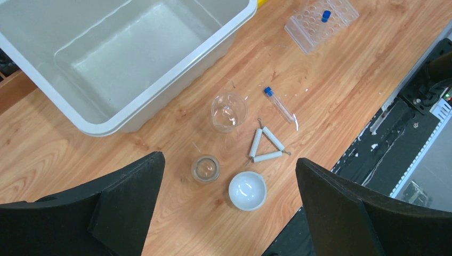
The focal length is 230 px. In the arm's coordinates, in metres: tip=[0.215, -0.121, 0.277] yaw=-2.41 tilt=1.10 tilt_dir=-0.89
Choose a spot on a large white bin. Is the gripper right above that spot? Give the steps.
Large white bin: pixel (112, 54)
Spot straight below the gripper: (214, 173)
Gap right in the picture: about -0.196 m
Gap up in the picture: about 0.208 m
Picture right, in the arm's axes = (cos(yaw), sin(yaw)) = (cos(-2.41), sin(-2.41)) = (-0.744, -0.668)
Picture up, in the arm's axes = (-sin(yaw), cos(yaw)) = (0.668, -0.744)
Move = gap right * picture right + gap up * picture up = -0.196 * (-0.744, -0.668) + 0.208 * (0.668, -0.744) = (0.285, -0.024) m
New position = tip + move = (0.215, -0.121) + (0.285, -0.024) = (0.500, -0.145) m
Length of the move = sqrt(0.285^2 + (-0.024)^2) = 0.286 m
Lined up (within 0.02 m)? 0.286 >= 0.02, so no
